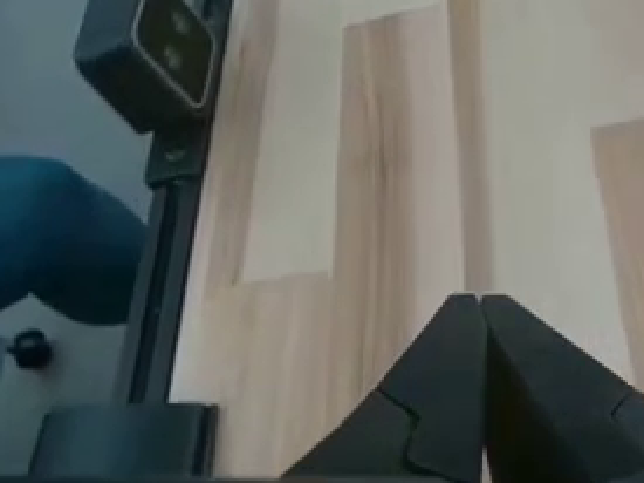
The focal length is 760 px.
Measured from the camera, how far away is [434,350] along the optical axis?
0.084 metres

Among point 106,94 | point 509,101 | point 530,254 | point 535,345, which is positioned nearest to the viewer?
point 535,345

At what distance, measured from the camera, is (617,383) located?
7.5 centimetres

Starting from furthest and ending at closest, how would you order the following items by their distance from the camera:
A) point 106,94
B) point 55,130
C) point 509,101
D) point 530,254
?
point 55,130 → point 106,94 → point 509,101 → point 530,254

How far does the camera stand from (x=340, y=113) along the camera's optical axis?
0.282 meters

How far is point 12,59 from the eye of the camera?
2.048 metres

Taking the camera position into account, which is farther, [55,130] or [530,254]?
[55,130]

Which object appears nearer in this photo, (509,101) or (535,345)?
(535,345)

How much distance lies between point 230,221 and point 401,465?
22.0cm

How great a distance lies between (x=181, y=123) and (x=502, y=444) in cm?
22.7

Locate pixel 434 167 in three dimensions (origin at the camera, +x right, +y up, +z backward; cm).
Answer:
(3.8, 2.5, -25.3)

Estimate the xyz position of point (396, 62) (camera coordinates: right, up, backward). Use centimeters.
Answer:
(2.9, 6.8, -28.4)

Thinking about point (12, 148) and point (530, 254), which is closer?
point (530, 254)

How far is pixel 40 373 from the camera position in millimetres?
1466

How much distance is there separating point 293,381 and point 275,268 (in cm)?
4.1

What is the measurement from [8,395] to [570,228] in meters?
1.431

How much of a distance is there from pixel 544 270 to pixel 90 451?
0.477 feet

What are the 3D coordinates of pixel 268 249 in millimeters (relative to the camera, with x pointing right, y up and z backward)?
(-17, -2, -263)

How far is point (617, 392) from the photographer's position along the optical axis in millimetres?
72

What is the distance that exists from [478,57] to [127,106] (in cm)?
13.0

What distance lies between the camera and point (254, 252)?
265 mm

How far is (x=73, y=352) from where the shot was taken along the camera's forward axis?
4.792 ft

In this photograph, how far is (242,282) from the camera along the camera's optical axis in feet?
0.855
